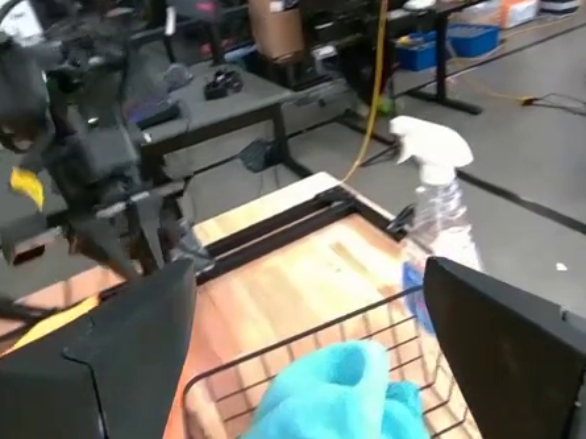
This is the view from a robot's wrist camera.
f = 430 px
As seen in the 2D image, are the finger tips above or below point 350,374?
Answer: above
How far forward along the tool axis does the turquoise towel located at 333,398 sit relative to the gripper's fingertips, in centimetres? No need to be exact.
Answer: 19
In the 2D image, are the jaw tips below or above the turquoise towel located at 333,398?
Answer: above
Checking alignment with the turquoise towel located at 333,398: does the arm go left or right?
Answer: right
